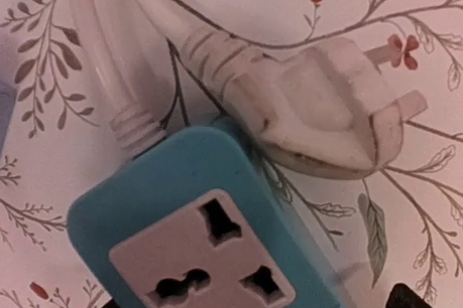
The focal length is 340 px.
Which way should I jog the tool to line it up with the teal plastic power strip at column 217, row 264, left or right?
It's left for the teal plastic power strip at column 217, row 264.
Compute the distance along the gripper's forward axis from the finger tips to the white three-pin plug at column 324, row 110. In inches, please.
0.5 inches or so.
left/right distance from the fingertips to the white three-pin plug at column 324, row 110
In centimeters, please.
1.3 centimeters right, roughly.
